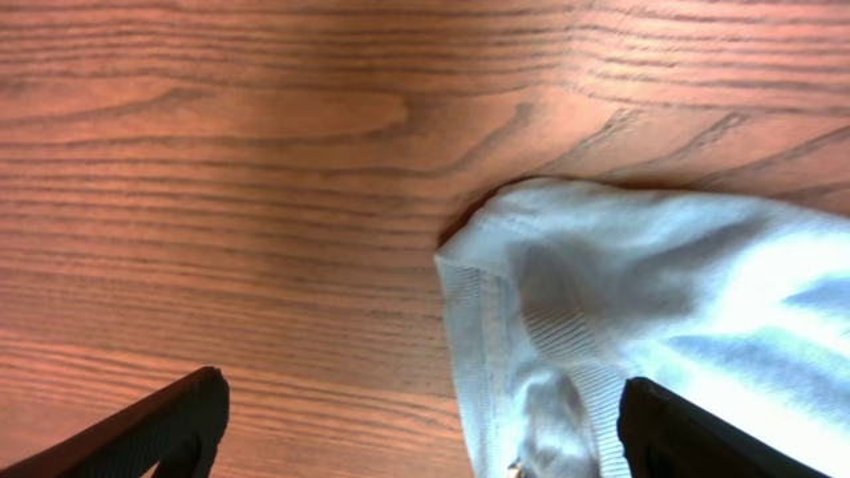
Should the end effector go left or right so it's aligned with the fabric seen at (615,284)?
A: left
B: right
B: right

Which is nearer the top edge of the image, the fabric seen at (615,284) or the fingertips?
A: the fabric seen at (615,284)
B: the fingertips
A: the fabric seen at (615,284)

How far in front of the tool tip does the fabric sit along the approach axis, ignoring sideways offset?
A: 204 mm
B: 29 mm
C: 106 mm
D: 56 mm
D: 56 mm

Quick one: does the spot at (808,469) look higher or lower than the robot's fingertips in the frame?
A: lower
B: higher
A: lower

